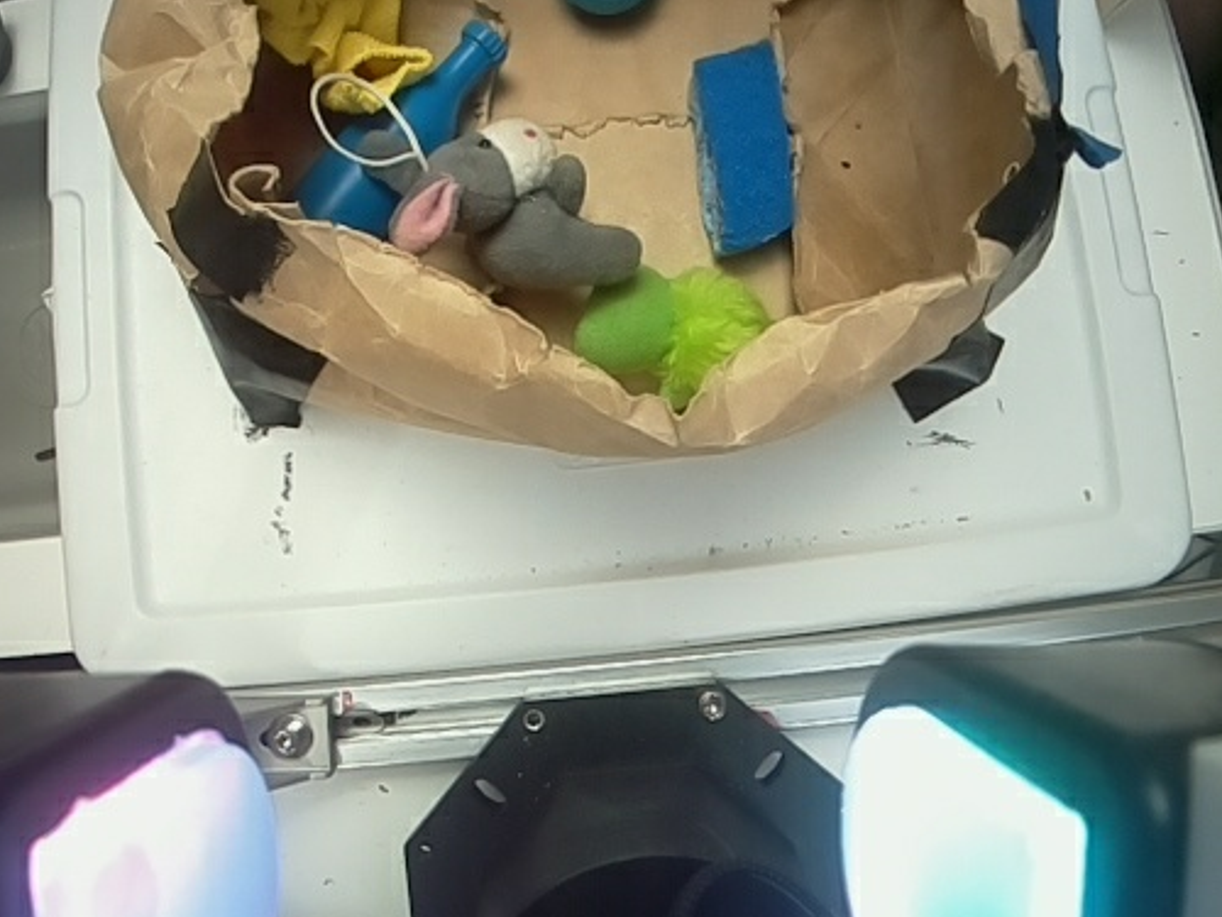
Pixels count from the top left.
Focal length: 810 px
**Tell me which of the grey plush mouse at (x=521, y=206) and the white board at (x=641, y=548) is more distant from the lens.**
the white board

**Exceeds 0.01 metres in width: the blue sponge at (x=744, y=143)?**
yes

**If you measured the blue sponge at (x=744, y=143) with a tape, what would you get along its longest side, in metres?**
0.068 metres

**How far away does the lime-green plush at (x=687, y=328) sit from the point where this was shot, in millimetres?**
247 millimetres

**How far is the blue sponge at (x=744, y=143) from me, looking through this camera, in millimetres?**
262 millimetres

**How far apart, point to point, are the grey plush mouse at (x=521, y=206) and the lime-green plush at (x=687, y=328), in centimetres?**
6.3 centimetres

